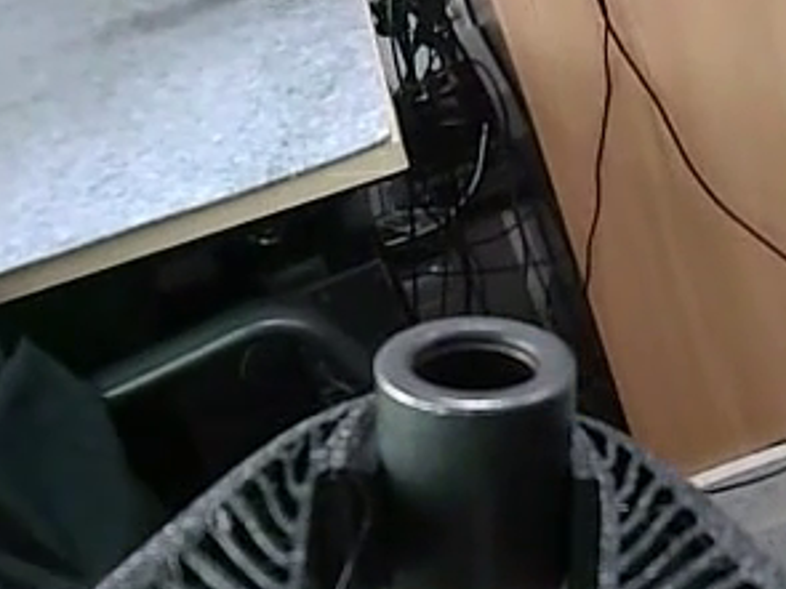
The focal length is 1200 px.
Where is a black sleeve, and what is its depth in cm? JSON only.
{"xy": [478, 521], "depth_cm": 12.2}
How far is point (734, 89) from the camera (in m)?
1.009
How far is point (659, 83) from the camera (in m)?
0.988
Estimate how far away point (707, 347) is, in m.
1.168
